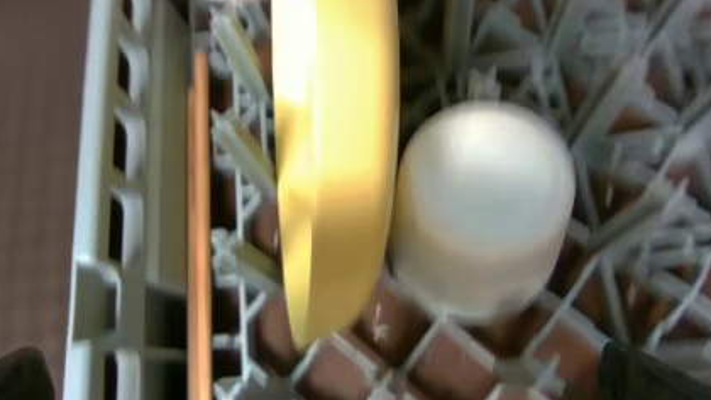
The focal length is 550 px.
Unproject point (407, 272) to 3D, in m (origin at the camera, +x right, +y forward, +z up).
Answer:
(0.020, 0.217, -0.028)

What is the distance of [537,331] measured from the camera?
267mm

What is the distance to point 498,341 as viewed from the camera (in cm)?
27.0

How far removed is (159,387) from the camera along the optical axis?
0.805 feet

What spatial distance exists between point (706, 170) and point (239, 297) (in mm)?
237

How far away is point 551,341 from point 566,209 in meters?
0.098

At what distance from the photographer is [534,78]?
0.295m

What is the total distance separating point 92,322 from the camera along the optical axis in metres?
0.207

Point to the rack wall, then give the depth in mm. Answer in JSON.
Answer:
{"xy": [114, 229], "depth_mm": 229}

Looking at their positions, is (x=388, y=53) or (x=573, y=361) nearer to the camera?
(x=388, y=53)

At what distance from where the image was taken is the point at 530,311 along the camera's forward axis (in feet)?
0.887

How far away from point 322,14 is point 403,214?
90 millimetres

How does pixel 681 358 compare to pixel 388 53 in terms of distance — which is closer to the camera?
pixel 388 53

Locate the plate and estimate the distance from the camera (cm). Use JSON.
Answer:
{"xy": [334, 111], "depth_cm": 12.1}

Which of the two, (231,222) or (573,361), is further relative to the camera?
(231,222)

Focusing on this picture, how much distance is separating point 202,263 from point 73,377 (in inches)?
3.67

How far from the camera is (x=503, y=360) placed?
26.7 centimetres

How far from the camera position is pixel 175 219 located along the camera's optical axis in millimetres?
276

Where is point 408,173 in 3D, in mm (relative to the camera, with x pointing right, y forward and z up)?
(18, 190, 9)
